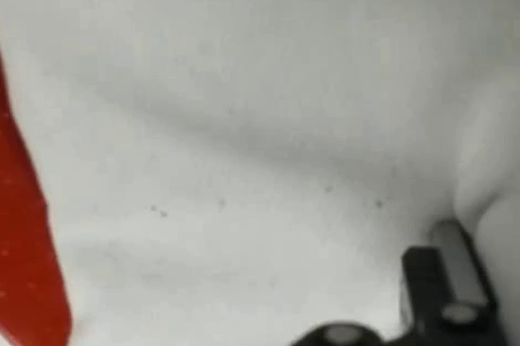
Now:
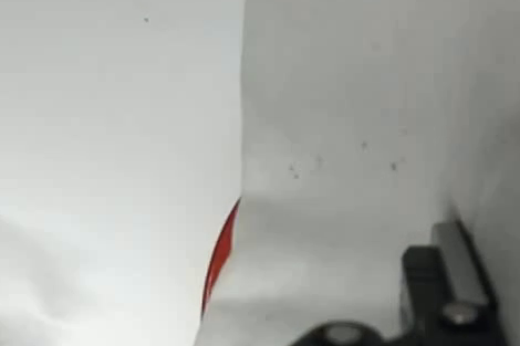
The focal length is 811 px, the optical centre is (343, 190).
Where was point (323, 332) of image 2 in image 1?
on the gripper
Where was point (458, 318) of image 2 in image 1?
on the gripper
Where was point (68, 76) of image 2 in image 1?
out of view
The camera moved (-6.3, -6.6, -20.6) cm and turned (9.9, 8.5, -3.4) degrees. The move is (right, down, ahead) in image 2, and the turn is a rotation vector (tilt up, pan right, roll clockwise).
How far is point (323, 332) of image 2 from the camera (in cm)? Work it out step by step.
In image 1: it moves with the camera, so can't triangulate
Depth by eye ≈ 12.0 cm
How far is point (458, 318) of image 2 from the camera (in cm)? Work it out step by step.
In image 1: it moves with the camera, so can't triangulate
Depth by eye ≈ 12.8 cm
